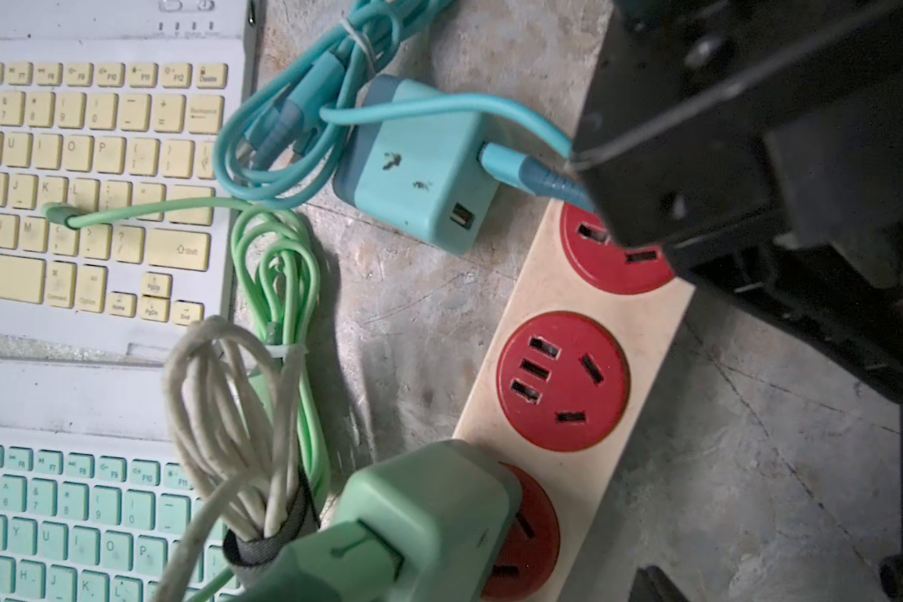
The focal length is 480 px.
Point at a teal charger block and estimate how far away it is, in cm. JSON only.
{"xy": [411, 177], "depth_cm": 14.2}
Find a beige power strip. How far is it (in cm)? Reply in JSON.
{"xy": [643, 319], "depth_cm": 13.1}
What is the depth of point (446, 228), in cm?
14.4
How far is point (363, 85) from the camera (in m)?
0.163
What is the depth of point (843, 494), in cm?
14.7
